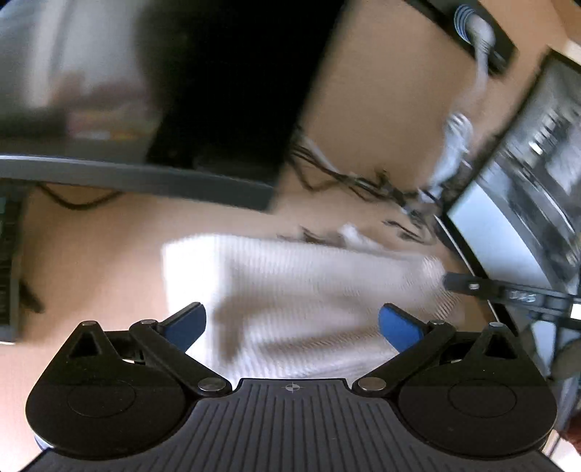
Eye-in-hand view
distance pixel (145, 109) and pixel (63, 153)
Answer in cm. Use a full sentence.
Between pixel (145, 109) and pixel (63, 153), the distance is 4.8 cm.
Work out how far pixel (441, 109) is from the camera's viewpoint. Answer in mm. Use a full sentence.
Looking through the camera, pixel (441, 109) is about 336 mm away.
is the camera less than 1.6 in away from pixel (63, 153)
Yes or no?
no
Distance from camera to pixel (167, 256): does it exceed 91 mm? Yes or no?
yes
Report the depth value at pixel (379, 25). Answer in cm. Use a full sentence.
The distance from the camera to pixel (379, 25) is 23.1 cm.
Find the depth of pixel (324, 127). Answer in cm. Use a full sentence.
Pixel (324, 127) has a depth from the camera of 33.2 cm.
